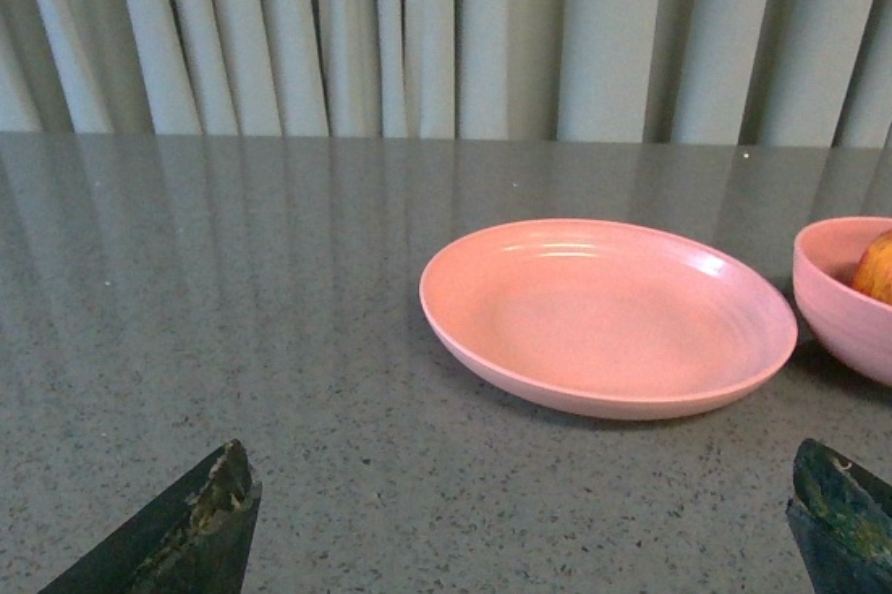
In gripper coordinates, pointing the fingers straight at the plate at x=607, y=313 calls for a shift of 8.0 centimeters right and 11.5 centimeters down.
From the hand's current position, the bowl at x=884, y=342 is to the right.
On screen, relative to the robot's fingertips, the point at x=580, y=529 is lower.
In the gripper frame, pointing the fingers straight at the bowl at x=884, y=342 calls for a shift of 18.0 centimeters right and 8.2 centimeters down.
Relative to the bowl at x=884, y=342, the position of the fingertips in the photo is lower.
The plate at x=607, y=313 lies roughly 28.1 centimeters from the fingertips.
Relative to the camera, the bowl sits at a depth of 28.0 centimeters.
